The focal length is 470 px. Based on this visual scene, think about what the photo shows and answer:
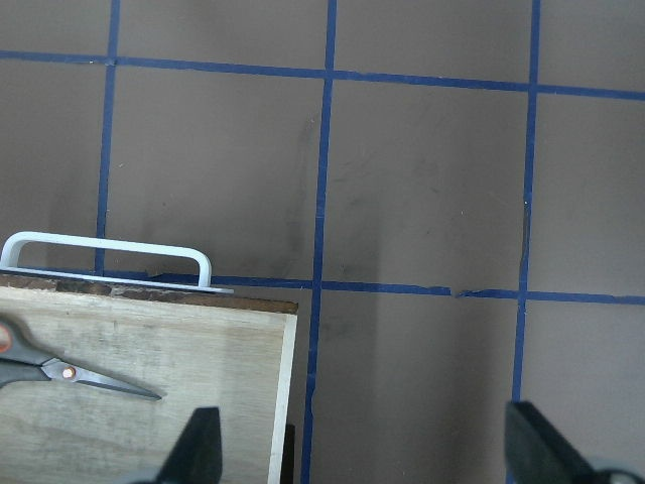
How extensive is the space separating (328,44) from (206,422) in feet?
1.596

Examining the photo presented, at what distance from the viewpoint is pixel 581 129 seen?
0.545 metres

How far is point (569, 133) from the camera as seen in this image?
0.544m

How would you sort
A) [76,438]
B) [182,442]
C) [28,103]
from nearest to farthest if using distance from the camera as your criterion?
[182,442], [76,438], [28,103]

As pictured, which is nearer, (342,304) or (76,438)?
(76,438)

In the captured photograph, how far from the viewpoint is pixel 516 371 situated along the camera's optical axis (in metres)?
0.540

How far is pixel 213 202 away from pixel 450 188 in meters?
0.272

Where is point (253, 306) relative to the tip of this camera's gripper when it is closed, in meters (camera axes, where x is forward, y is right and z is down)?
(0.206, -0.070, -0.007)

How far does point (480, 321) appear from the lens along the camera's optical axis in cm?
53.9

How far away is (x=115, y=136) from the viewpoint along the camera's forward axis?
1.711 ft

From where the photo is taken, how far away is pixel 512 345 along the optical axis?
540 millimetres

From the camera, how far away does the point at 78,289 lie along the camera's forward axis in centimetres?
35.9

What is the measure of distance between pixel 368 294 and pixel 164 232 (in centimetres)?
24.1

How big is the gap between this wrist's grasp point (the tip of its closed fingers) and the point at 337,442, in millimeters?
409

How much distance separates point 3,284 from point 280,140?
0.301 metres

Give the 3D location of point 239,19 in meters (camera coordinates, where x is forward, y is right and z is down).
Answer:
(0.528, -0.101, -0.249)

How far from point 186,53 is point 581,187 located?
18.86 inches

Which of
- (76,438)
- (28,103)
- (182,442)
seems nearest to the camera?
(182,442)

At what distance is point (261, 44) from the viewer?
52.9cm

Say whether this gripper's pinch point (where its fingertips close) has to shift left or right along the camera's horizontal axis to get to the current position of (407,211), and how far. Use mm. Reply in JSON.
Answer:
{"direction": "right", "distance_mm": 80}

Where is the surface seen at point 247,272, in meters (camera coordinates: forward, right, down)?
(0.528, -0.092, 0.038)

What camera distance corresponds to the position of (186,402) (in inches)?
16.16

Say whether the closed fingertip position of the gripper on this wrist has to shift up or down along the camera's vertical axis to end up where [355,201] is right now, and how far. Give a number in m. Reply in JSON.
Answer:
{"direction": "up", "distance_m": 0.103}

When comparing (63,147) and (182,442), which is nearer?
(182,442)

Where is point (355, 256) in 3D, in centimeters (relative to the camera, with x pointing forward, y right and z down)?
(53.3, 3.0, 2.0)

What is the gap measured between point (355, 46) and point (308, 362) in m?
0.364
